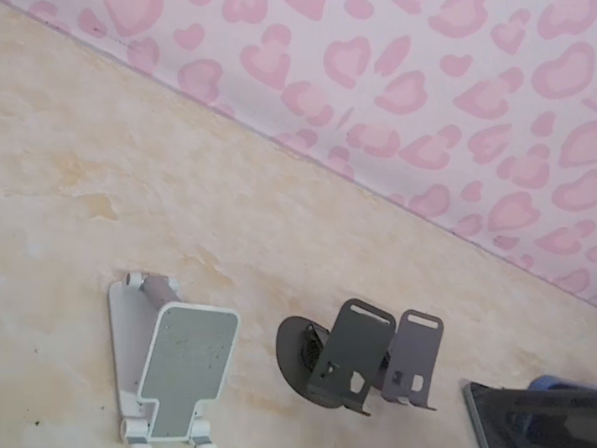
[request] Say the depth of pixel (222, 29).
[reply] ~663 mm
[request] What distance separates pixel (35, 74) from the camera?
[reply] ~545 mm
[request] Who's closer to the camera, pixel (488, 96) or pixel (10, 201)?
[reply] pixel (10, 201)
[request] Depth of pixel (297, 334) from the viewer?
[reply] ~544 mm
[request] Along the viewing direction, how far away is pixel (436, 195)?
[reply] ~853 mm
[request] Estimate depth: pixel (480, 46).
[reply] ~707 mm
